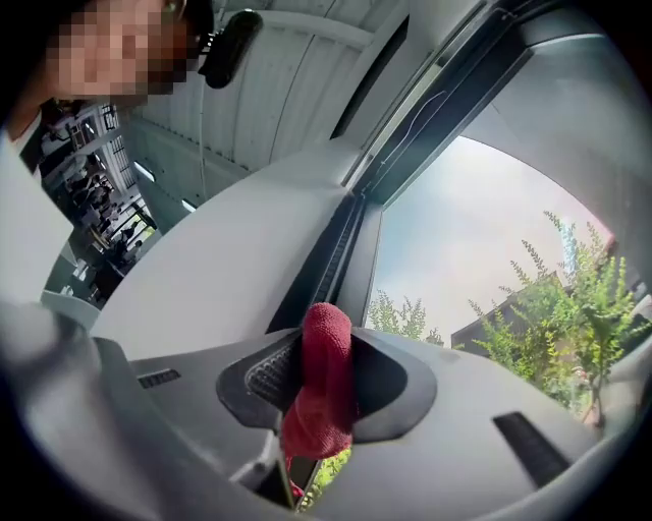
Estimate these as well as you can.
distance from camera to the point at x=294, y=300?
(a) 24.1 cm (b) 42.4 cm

(a) 24.1 cm

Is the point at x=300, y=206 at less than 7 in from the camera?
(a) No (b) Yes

(a) No

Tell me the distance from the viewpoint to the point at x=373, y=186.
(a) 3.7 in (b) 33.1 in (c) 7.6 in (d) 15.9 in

(d) 15.9 in

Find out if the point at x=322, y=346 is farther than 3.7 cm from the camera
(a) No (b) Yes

(b) Yes

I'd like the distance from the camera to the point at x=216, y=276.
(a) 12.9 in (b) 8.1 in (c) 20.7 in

(b) 8.1 in

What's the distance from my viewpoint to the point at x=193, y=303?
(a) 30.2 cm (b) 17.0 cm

(b) 17.0 cm

